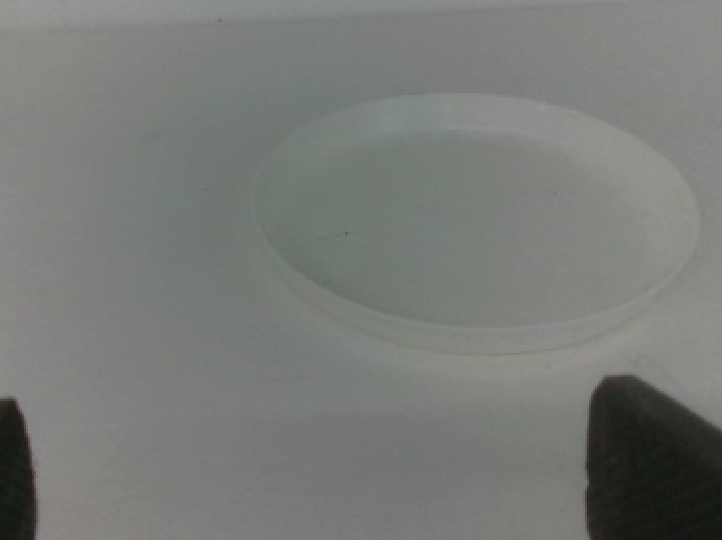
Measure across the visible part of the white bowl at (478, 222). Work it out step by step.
Physical size ≈ 18.3 cm
Edges: (259, 223), (696, 223)
Apparent size = 696 - 259 = 437 px
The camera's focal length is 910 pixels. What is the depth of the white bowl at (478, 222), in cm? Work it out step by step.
Distance = focal length · physical size / apparent size = 910 · 18.3 / 437 = 38.1 cm
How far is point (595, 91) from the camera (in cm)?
51.6
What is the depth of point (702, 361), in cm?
32.8
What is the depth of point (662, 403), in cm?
10.6
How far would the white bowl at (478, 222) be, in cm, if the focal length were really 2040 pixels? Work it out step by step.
Distance = focal length · physical size / apparent size = 2040 · 18.3 / 437 = 85.4 cm
